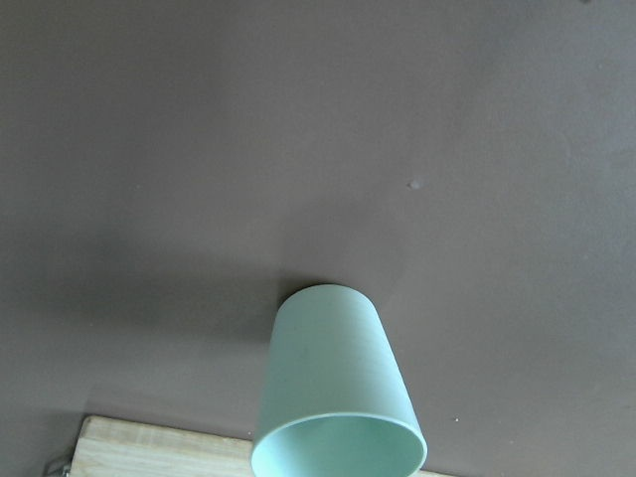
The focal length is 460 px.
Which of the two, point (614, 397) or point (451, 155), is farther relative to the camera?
point (614, 397)

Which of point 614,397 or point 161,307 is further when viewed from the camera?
point 614,397

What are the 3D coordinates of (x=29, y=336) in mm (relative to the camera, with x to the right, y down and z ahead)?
(-164, 56, 259)

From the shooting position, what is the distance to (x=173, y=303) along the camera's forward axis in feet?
0.820

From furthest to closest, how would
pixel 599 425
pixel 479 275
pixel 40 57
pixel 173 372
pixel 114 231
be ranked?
pixel 599 425
pixel 173 372
pixel 479 275
pixel 114 231
pixel 40 57

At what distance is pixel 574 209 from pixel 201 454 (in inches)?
11.11

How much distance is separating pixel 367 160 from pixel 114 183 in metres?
0.112

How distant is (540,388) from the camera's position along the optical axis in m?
0.322

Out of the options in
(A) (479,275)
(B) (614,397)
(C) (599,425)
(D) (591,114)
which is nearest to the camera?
(D) (591,114)

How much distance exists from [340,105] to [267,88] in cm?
3.0

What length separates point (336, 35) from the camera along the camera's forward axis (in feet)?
0.557

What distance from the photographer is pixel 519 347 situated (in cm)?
29.2

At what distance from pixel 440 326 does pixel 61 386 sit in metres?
0.239

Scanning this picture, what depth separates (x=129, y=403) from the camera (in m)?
0.305

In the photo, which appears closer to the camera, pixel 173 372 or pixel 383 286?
pixel 383 286

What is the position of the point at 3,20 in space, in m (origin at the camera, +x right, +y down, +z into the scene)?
(-0.111, -0.076, 0.160)

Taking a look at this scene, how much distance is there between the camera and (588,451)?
38.5 centimetres

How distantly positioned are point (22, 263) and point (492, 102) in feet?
0.761

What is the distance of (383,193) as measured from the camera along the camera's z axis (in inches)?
8.41

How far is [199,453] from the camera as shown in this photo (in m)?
0.320

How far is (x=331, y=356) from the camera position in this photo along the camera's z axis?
0.199 meters

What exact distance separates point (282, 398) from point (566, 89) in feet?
0.565

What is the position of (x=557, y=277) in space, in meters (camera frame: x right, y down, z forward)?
(0.133, 0.023, 0.255)
